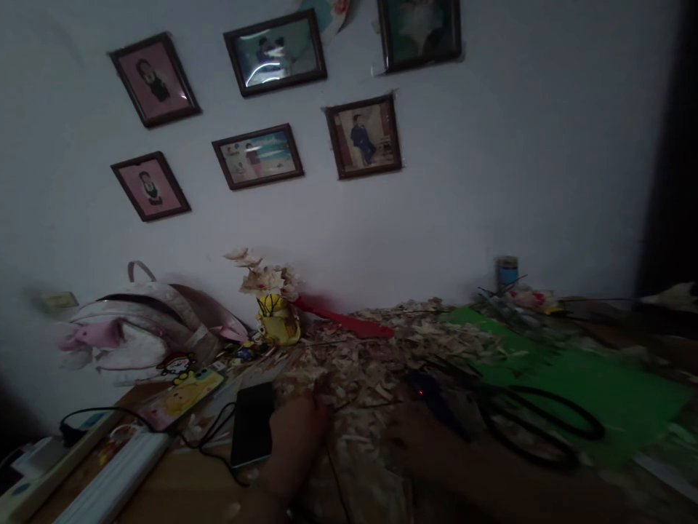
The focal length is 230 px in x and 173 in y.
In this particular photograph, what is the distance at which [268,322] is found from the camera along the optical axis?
568 mm

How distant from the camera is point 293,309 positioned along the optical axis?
637mm

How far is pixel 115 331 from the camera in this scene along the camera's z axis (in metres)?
0.370

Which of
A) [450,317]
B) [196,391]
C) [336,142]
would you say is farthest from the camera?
[450,317]

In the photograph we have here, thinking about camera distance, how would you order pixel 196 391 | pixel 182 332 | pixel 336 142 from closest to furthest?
pixel 196 391 → pixel 182 332 → pixel 336 142

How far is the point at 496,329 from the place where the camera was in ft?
1.941

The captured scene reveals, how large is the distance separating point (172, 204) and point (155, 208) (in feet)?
0.187

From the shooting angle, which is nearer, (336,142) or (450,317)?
(336,142)

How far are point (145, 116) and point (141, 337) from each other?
0.689 m

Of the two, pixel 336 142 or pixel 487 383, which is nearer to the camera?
pixel 487 383

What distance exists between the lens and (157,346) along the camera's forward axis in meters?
0.396

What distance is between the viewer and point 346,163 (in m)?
0.564

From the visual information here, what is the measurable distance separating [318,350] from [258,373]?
157 millimetres

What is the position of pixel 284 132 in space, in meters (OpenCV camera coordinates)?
(-0.155, -0.413, 0.518)

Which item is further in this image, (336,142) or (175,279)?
(175,279)

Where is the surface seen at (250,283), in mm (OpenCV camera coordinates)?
(-179, 52, 387)

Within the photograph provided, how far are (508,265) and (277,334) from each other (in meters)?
0.642

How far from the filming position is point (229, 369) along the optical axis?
0.509 meters

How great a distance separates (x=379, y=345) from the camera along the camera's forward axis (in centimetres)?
56.6

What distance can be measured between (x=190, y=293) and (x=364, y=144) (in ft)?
2.342

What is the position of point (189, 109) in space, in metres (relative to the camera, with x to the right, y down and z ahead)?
(-0.387, -0.493, 0.482)

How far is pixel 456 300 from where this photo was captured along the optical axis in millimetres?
758

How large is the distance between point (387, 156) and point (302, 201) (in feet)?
0.911
